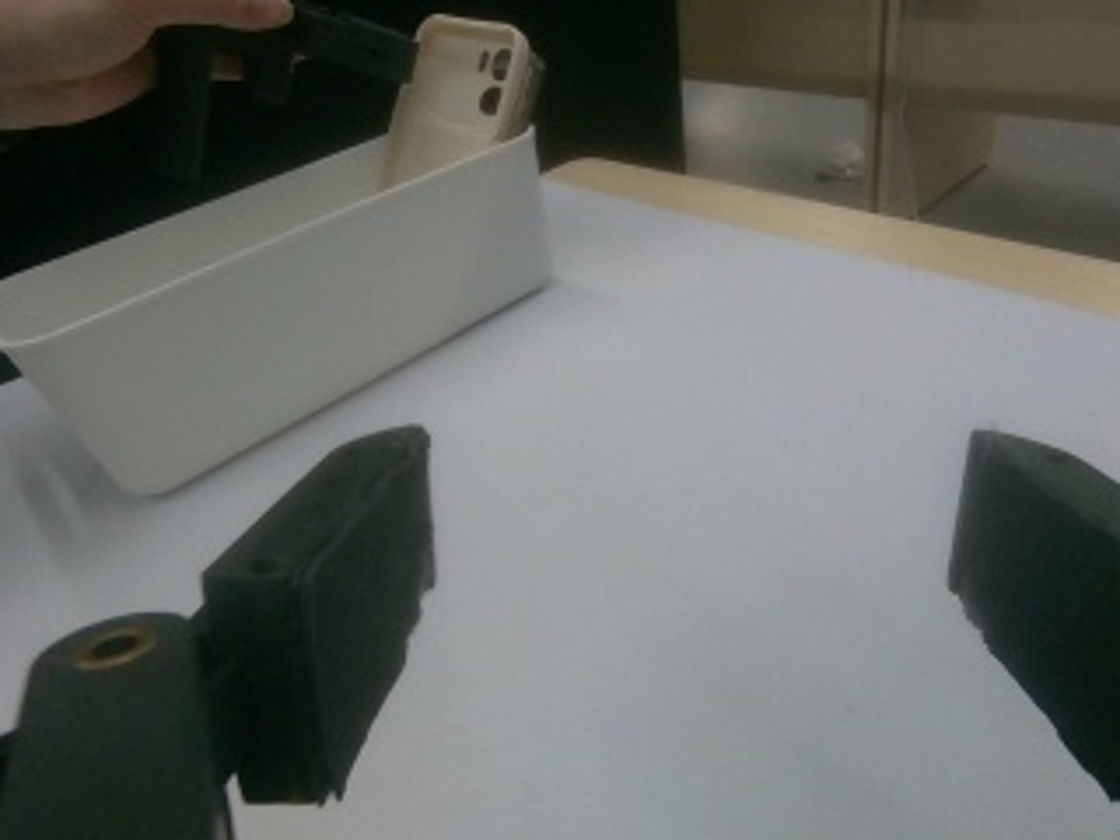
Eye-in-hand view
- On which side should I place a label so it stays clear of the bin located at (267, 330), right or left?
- Right.
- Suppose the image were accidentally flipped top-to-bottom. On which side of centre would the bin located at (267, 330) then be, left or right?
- Left.
